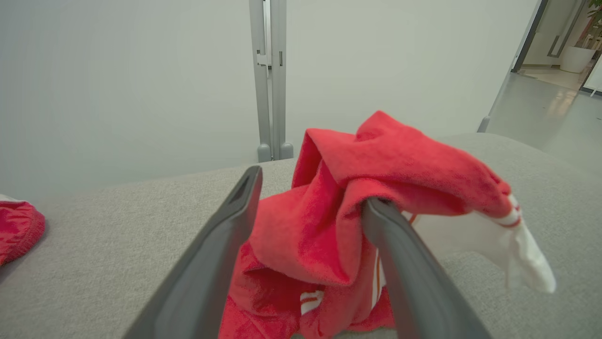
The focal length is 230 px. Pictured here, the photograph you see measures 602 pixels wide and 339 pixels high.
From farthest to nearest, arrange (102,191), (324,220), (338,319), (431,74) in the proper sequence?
(431,74), (102,191), (338,319), (324,220)

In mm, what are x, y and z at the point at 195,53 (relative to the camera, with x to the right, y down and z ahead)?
(-243, -250, 528)

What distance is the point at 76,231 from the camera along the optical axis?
0.825 feet

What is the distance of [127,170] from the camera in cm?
61.2

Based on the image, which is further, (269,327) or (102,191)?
(102,191)

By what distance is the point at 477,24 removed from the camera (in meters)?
0.72

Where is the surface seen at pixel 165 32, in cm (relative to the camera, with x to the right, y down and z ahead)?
(-29.2, -27.9, 48.8)

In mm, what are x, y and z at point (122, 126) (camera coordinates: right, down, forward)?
(-437, -86, 553)

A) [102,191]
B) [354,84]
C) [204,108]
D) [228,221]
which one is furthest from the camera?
[354,84]

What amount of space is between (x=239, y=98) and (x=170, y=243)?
45.5 cm

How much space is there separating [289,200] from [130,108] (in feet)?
1.97

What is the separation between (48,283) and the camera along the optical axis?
197 mm

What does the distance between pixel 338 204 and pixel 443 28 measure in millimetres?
840

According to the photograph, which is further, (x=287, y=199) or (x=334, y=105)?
(x=334, y=105)

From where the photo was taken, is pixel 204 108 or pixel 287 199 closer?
pixel 287 199

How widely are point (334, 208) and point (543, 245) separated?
31.6 cm

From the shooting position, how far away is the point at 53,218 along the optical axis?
0.886ft

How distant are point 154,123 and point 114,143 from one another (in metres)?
0.11

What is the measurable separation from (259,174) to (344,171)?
1.42 inches

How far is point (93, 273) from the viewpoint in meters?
0.21

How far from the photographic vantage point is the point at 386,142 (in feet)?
0.33

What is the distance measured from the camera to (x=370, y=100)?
0.74m

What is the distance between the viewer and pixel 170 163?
64.5 centimetres
